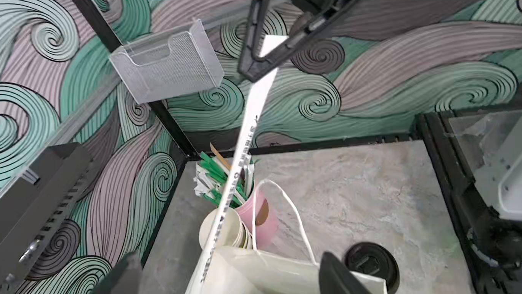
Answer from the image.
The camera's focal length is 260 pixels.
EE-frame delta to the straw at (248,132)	right 15 millimeters, up 1 millimeter, forward 87 millimeters
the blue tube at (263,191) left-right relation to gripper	not in frame
